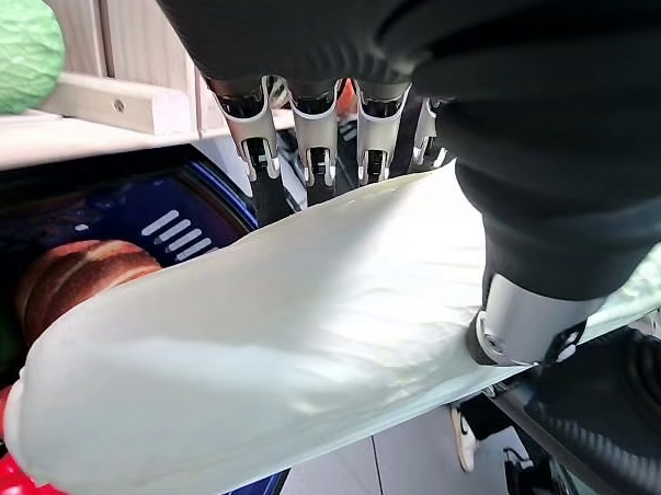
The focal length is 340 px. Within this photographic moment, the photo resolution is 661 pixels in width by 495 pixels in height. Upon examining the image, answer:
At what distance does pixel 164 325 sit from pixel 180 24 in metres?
0.083

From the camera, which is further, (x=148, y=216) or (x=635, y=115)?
(x=148, y=216)

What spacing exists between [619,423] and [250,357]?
0.154m

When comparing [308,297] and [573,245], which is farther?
[308,297]

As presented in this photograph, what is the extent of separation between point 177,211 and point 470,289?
36.0 cm

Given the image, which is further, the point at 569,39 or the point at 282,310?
the point at 282,310

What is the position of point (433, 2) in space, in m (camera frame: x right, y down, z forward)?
(0.013, -0.032, 0.046)

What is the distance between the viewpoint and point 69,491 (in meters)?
0.108

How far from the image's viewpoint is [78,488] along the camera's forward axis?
10.6 cm

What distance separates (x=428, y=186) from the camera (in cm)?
12.8

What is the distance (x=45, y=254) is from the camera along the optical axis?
31.5cm

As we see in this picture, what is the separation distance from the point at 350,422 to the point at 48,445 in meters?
0.092

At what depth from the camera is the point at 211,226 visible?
40.9 centimetres

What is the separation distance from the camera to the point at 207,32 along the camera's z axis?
7.2 centimetres

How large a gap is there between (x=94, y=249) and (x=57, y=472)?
26.2cm

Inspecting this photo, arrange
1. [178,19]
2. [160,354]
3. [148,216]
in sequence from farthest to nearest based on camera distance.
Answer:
[148,216], [160,354], [178,19]

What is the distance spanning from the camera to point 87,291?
0.300 m

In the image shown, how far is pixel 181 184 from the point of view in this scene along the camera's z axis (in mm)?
382

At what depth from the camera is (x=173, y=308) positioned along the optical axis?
11.3 cm

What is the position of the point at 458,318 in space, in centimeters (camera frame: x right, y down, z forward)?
(4.3, 2.4, 11.3)

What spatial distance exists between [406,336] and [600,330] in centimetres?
7.2

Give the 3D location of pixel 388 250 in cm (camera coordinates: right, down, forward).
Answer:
(2.0, 0.1, 11.9)

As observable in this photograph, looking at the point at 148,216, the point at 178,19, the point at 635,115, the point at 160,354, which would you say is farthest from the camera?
the point at 148,216
